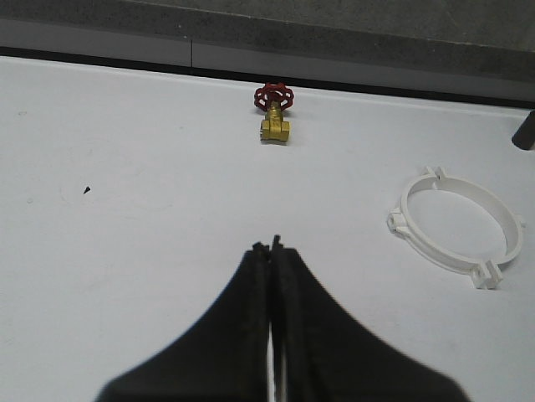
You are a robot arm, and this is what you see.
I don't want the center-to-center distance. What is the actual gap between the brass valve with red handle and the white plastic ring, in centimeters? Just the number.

14.8

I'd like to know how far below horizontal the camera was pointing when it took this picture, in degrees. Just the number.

48

